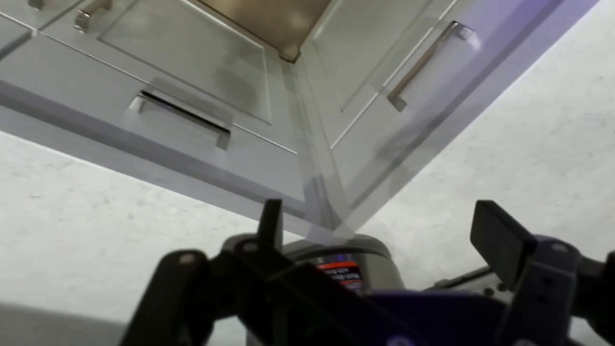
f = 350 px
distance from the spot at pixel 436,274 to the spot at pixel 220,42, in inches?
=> Approx. 29.6 in.
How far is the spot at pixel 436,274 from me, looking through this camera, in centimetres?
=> Approx. 58.9 cm.
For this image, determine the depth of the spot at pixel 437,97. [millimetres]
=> Approx. 489 mm.
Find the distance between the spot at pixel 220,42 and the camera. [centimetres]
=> Approx. 91.6 cm.
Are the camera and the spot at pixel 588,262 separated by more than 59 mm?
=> Yes.
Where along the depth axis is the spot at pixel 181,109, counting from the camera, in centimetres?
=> Approx. 51.8 cm.
